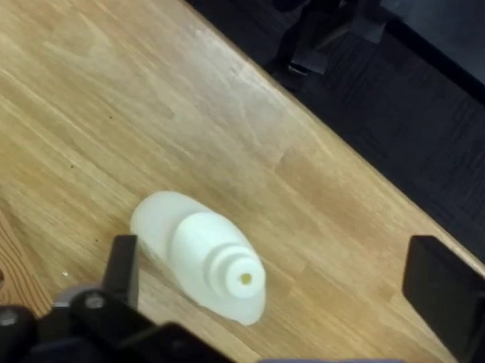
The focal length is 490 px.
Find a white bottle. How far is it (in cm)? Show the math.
Pixel: (192, 240)
Opposite edges: (178, 284), (234, 225)
Apparent span = sqrt((234 - 178)^2 + (284 - 225)^2) = 81 px
Real span: about 2.9 cm
Depth = focal length * real span / apparent span = 490 * 2.9 / 81 = 17.5 cm
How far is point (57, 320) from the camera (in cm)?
11.5
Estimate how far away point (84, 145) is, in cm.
23.4
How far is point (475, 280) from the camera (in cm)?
12.7
